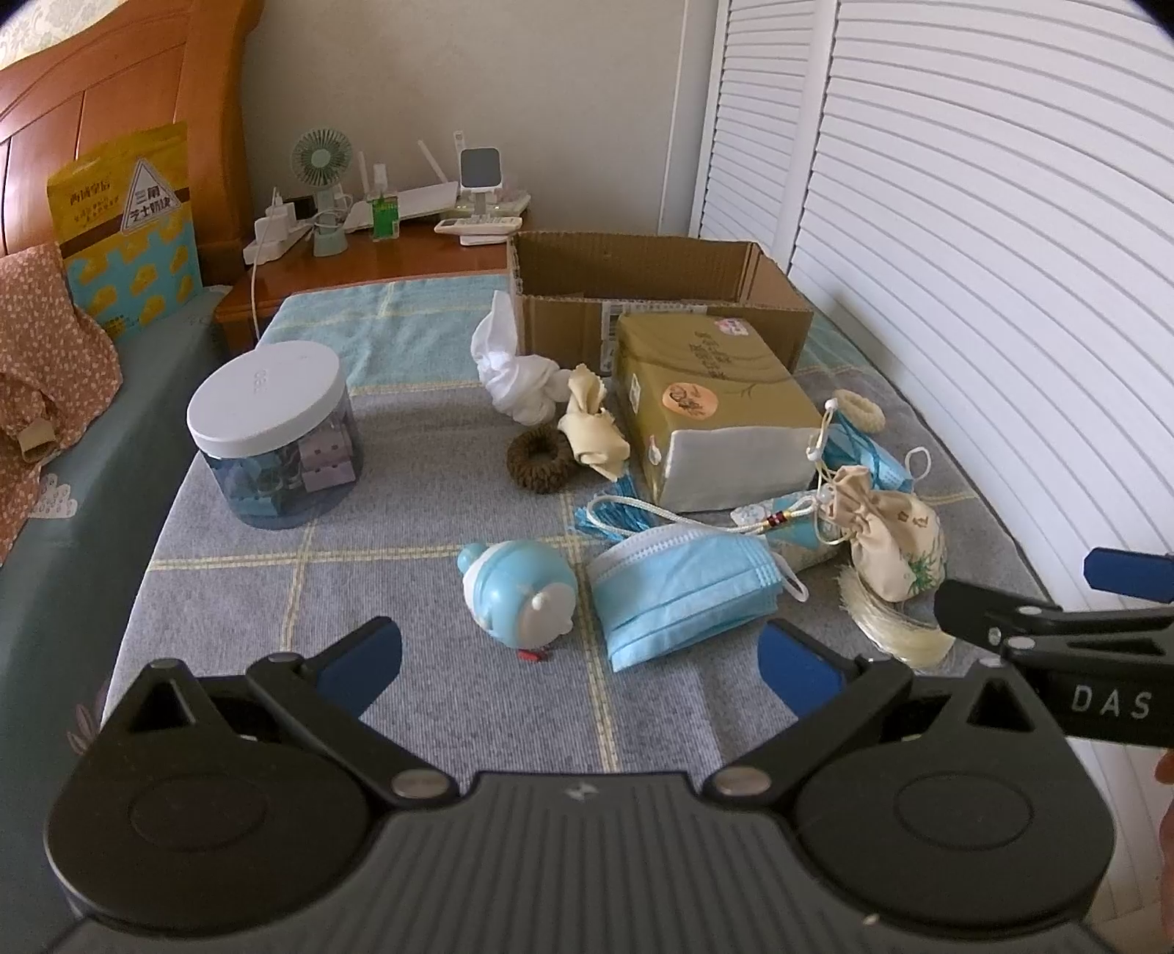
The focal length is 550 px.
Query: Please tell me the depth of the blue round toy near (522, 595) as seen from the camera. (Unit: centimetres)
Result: approximately 20.9 centimetres
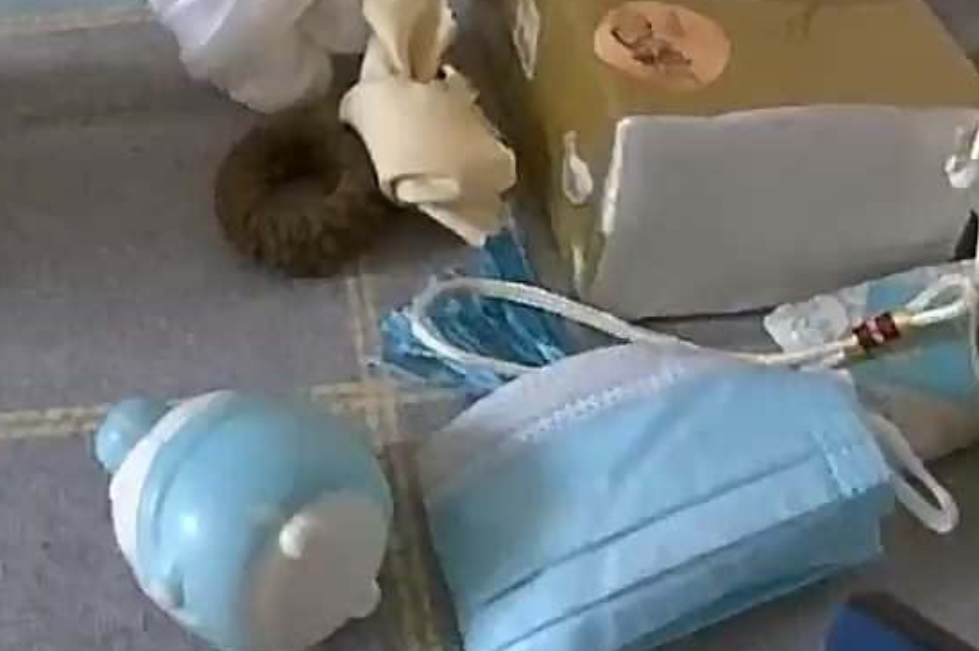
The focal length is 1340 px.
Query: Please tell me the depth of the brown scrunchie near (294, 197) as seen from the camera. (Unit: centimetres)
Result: approximately 32.1 centimetres
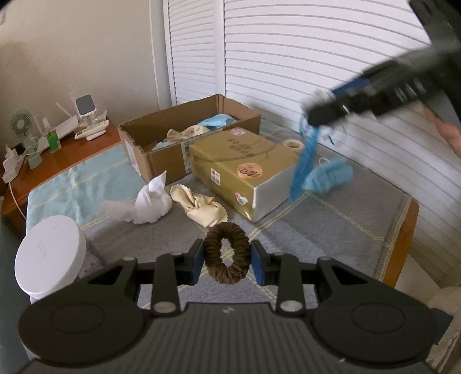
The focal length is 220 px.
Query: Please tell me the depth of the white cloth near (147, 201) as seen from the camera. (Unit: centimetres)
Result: approximately 24.8 centimetres
